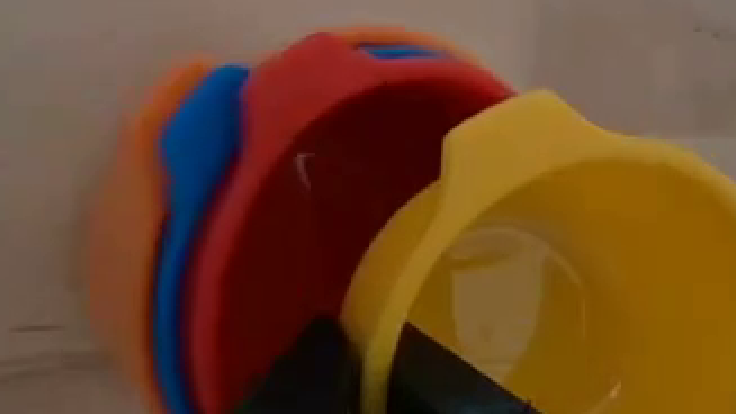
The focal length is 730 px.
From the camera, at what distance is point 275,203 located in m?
0.11

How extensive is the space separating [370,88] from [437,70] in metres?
0.01

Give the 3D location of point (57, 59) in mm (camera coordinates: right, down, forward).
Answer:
(-61, -29, 139)

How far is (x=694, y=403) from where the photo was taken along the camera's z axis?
0.13 metres

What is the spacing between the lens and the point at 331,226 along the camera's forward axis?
119mm

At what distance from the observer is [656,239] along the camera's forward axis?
0.12 meters

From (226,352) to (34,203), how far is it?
6.4 centimetres

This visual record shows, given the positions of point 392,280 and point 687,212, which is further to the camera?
point 687,212

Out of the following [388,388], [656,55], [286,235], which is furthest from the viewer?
[656,55]

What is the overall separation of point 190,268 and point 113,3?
0.07 metres

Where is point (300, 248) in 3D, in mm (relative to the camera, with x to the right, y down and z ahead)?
(-11, 7, 115)

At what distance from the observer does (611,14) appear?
0.734 ft

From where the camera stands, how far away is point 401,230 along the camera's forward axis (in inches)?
3.70

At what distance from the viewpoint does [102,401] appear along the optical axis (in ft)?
0.50

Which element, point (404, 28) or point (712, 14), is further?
point (712, 14)

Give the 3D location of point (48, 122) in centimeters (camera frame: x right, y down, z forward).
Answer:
(-6.3, -1.7, 13.9)

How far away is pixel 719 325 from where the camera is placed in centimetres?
12.5

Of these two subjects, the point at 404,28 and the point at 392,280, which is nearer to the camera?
the point at 392,280

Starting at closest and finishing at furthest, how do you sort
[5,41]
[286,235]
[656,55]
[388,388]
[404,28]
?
[388,388]
[286,235]
[5,41]
[404,28]
[656,55]

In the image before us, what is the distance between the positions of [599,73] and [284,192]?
0.476 feet

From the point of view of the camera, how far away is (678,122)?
0.817 feet

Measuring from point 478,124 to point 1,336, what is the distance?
0.11 m

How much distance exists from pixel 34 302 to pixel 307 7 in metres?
0.09
